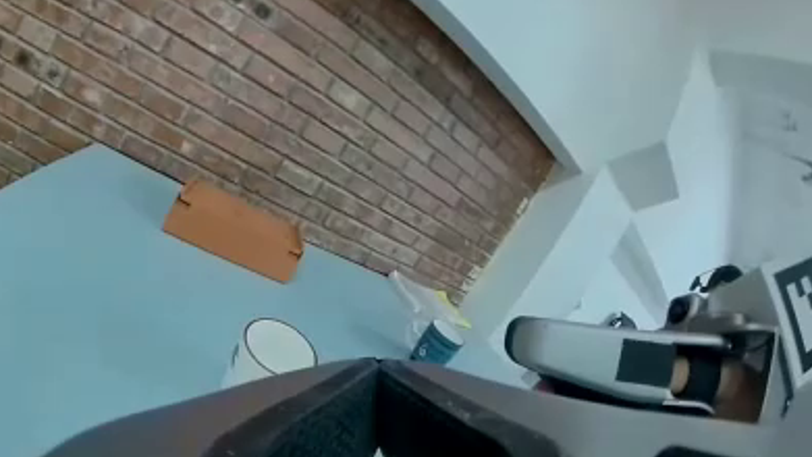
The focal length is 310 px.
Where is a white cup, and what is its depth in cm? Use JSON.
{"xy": [273, 347], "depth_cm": 29.0}
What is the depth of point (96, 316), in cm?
26.1
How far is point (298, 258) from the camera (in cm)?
55.8
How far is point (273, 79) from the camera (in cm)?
66.8
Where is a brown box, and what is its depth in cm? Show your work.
Location: (208, 219)
Endpoints: (174, 201), (297, 261)
Span in pixels = √((297 − 174)² + (261 − 201)²) = 137 px
True span ≈ 23.5 cm
Distance = focal length × true span ÷ span in pixels = 310 × 23.5 ÷ 137 = 53.2 cm
